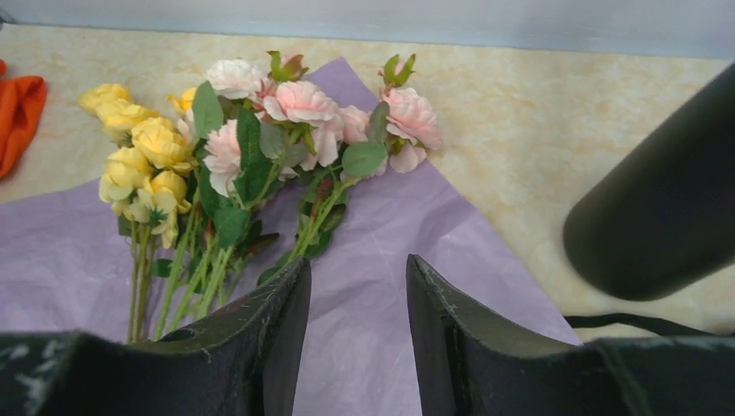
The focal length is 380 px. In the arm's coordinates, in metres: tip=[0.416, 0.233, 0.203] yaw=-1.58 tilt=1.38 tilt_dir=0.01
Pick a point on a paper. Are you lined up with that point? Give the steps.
Paper: at (65, 257)
Going straight down, the gripper lands at: (385, 344)
Offset right in the image: about -0.313 m
Offset up in the image: about 0.083 m
Image right, in the arm's axes = (cos(yaw), sin(yaw)) = (cos(-1.58), sin(-1.58)) = (-0.009, -1.000)
Image up, in the arm's axes = (-sin(yaw), cos(yaw)) = (1.000, -0.009)
Move = offset right * image right + offset up * image up = -0.313 * (-0.009, -1.000) + 0.083 * (1.000, -0.009) = (0.086, 0.312) m
Target = tip + move = (0.416, 0.233) + (0.086, 0.312) = (0.502, 0.545) m
Length of the move = sqrt(0.086^2 + 0.312^2) = 0.324 m
Lined up (within 0.02 m)? 0.324 >= 0.02, so no
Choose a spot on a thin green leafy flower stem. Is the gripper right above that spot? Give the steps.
Thin green leafy flower stem: at (172, 285)
Going straight down, the gripper lands at: (385, 344)
Offset right in the image: about -0.179 m
Offset up in the image: about 0.045 m
Image right, in the arm's axes = (cos(yaw), sin(yaw)) = (cos(-1.58), sin(-1.58)) = (-0.009, -1.000)
Image up, in the arm's axes = (-sin(yaw), cos(yaw)) = (1.000, -0.009)
Move = offset right * image right + offset up * image up = -0.179 * (-0.009, -1.000) + 0.045 * (1.000, -0.009) = (0.047, 0.179) m
Target = tip + move = (0.416, 0.233) + (0.047, 0.179) = (0.463, 0.412) m
Length of the move = sqrt(0.047^2 + 0.179^2) = 0.185 m
Lined up (within 0.02 m)? 0.185 >= 0.02, so no
